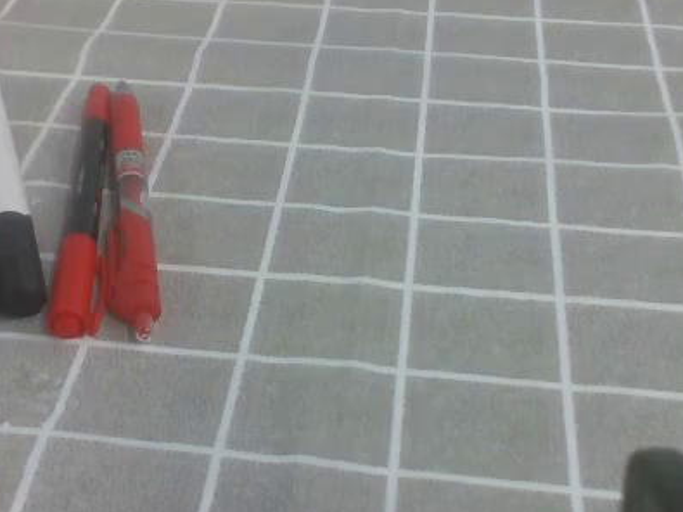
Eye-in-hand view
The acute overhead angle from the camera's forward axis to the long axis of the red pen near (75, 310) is 6 degrees.
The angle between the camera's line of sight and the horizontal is 38 degrees.
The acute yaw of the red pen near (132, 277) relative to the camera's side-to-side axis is 79 degrees.
